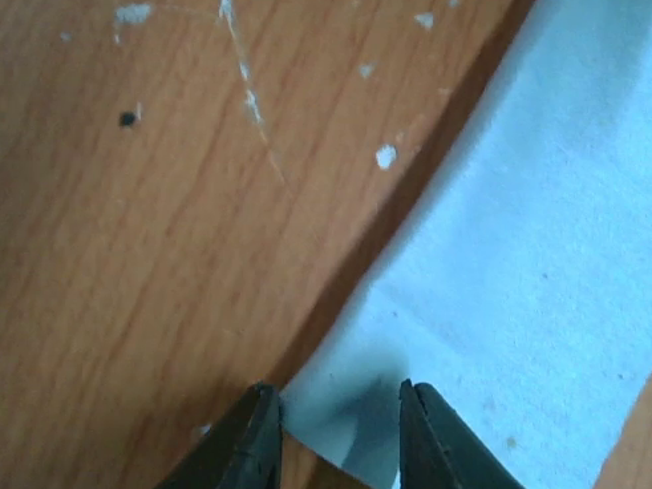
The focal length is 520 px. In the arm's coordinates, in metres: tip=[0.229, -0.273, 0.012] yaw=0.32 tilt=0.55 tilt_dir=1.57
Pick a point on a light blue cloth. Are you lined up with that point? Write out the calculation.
Light blue cloth: at (530, 290)
Where the gripper would land: (337, 413)
Offset right in the image ≈ 0.041 m
Offset up in the image ≈ 0.023 m
Image right, in the arm's axes = (cos(yaw), sin(yaw)) = (cos(0.32), sin(0.32)) = (0.949, 0.315)
Image up, in the arm's axes = (-sin(yaw), cos(yaw)) = (-0.315, 0.949)
Move = offset right * image right + offset up * image up = 0.041 * (0.949, 0.315) + 0.023 * (-0.315, 0.949) = (0.032, 0.035) m
Target = tip + move = (0.229, -0.273) + (0.032, 0.035) = (0.261, -0.238) m
Length of the move = sqrt(0.032^2 + 0.035^2) = 0.047 m
Lined up (within 0.02 m)? 0.047 >= 0.02, so no
